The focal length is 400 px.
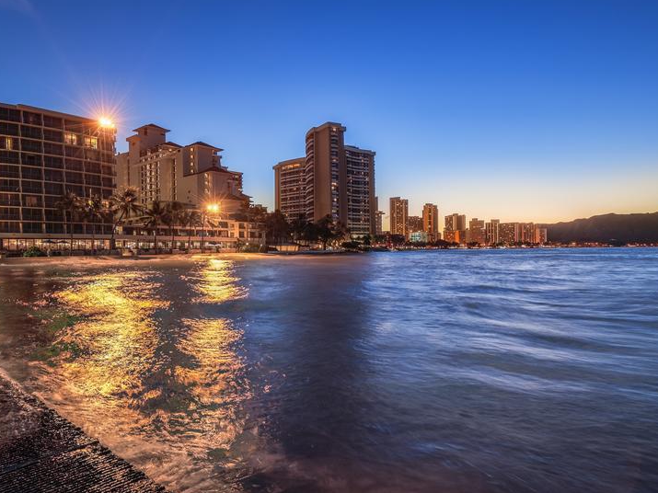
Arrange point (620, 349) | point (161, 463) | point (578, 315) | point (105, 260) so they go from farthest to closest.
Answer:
1. point (105, 260)
2. point (578, 315)
3. point (620, 349)
4. point (161, 463)

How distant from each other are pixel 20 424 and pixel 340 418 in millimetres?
3356

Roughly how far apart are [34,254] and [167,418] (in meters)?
88.4

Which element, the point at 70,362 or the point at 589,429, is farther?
the point at 70,362

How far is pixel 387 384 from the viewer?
6.35 metres

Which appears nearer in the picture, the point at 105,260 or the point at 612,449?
the point at 612,449

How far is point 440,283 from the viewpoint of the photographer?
99.9 ft

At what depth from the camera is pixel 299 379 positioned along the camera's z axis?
635 cm

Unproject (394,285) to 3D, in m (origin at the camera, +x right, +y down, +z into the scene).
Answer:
(4.19, 2.66, 27.64)

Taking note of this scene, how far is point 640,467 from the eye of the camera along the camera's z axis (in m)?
4.24

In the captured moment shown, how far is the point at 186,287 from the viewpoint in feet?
71.2

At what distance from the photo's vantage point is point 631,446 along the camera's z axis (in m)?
4.69

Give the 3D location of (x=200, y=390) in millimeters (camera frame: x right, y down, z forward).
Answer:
(-1821, 2018, 5467)

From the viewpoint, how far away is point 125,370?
6.20m

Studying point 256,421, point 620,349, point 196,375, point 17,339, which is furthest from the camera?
point 620,349

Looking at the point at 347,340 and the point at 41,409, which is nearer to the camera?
the point at 41,409

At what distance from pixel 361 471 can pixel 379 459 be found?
33 centimetres

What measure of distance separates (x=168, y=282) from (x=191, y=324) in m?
15.1

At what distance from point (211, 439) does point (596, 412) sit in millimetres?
4966

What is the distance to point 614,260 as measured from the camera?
77068 millimetres

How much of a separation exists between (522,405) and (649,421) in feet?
4.58

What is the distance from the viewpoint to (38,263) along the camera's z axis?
50.4m

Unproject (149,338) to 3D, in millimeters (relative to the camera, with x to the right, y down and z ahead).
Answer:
(-4037, 2076, 8635)
